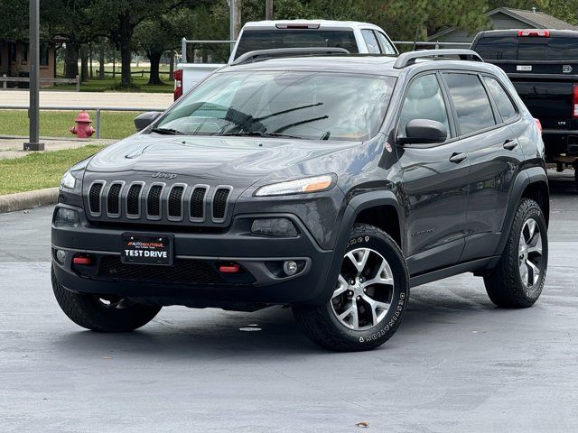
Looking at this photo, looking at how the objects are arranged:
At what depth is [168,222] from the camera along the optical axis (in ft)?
24.1

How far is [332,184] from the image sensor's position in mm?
7516

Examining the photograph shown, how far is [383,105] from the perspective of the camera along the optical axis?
8.34 m

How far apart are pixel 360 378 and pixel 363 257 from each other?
84cm

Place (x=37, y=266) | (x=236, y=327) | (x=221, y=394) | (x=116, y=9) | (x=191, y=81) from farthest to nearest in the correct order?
1. (x=116, y=9)
2. (x=191, y=81)
3. (x=37, y=266)
4. (x=236, y=327)
5. (x=221, y=394)

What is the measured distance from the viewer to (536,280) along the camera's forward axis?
967 cm

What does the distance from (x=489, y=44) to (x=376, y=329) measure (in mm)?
13021

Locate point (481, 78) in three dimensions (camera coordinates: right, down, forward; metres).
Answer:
(1.34, -0.96, 9.55)

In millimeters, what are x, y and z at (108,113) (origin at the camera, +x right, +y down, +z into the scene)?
(-5165, -2964, 39375)

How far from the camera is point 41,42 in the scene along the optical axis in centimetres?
7925

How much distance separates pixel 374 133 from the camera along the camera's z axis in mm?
8102

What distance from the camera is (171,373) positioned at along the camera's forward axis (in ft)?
23.6

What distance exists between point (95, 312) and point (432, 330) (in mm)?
2113

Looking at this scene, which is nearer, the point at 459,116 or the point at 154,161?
the point at 154,161

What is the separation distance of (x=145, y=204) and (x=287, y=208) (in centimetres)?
77

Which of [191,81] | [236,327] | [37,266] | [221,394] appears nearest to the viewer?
[221,394]

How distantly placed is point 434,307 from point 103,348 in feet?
8.93

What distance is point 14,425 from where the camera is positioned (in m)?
6.07

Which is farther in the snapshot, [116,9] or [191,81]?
[116,9]

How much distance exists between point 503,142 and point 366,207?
6.59 ft

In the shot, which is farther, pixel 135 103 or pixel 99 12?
pixel 99 12

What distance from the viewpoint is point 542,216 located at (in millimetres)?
9750

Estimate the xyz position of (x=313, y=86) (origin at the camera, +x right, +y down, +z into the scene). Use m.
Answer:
(0.15, -0.81, 8.52)
